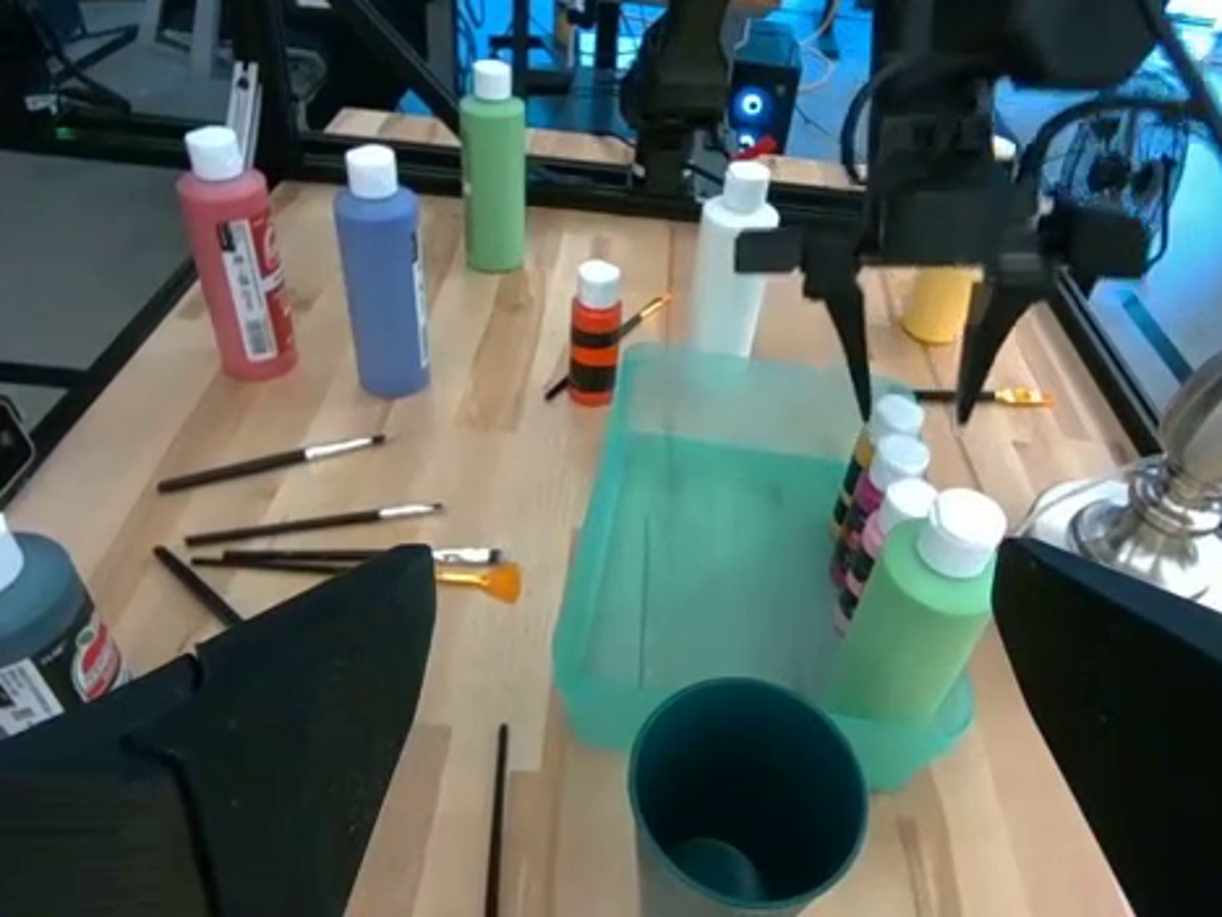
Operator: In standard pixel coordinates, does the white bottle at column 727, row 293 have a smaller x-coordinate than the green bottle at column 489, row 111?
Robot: No
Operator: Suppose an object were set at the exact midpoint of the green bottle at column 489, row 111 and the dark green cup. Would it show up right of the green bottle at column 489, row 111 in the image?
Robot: Yes
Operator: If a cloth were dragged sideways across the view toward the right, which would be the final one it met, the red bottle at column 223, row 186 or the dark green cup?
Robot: The dark green cup
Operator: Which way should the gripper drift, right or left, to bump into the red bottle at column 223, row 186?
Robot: Left
